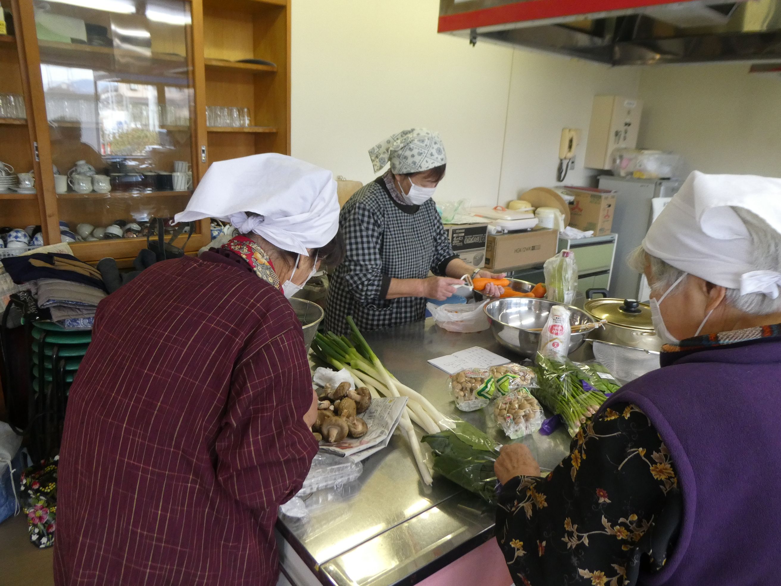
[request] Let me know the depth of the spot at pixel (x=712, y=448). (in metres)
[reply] 1.06
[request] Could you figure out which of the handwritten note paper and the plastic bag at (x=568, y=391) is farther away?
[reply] handwritten note paper
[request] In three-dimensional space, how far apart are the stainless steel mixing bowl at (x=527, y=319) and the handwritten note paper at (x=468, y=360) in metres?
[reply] 0.30
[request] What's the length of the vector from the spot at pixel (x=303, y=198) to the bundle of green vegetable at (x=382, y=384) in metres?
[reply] 0.57
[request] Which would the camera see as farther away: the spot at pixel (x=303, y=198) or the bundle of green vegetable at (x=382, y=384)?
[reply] bundle of green vegetable at (x=382, y=384)
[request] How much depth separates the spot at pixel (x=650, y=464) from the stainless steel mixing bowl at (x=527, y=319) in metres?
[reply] 1.10
